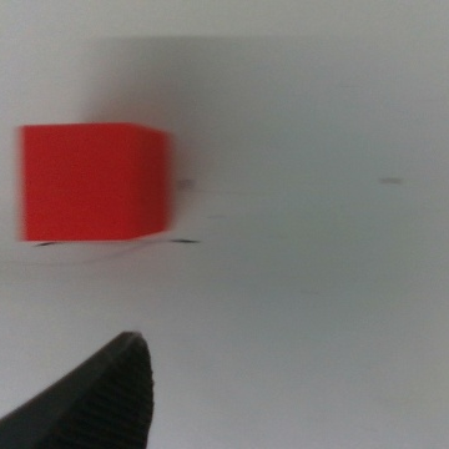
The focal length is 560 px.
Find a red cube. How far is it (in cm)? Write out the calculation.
Pixel: (95, 181)
Opposite edges: (96, 124), (96, 240)
Apparent size = 240 - 124 = 116 px
Physical size ≈ 4.8 cm
Distance = focal length * physical size / apparent size = 560 * 4.8 / 116 = 23.2 cm
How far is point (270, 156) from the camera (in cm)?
29.3
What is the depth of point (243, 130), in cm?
29.3
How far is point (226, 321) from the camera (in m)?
0.299
